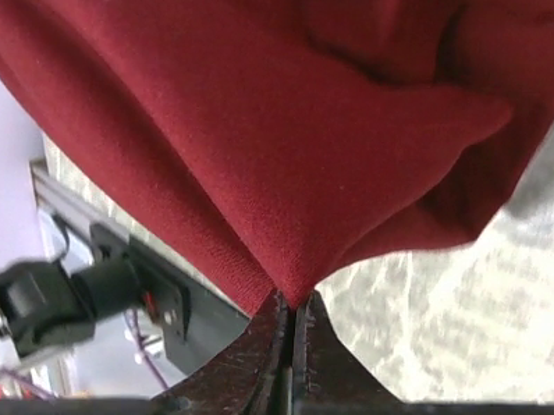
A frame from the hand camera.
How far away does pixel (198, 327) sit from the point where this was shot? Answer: 55.2 centimeters
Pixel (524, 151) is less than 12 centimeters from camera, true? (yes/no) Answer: No
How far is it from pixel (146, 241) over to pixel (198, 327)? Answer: 11.3 centimeters
